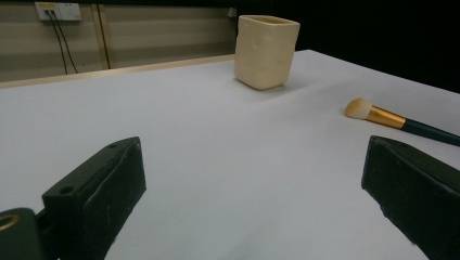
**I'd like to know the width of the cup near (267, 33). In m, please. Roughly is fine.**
approx. 0.10 m

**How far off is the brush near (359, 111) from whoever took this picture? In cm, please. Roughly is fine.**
approx. 34 cm

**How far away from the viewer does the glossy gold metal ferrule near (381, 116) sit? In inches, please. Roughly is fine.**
approx. 13 in

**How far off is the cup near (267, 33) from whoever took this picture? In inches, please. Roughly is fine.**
approx. 14 in

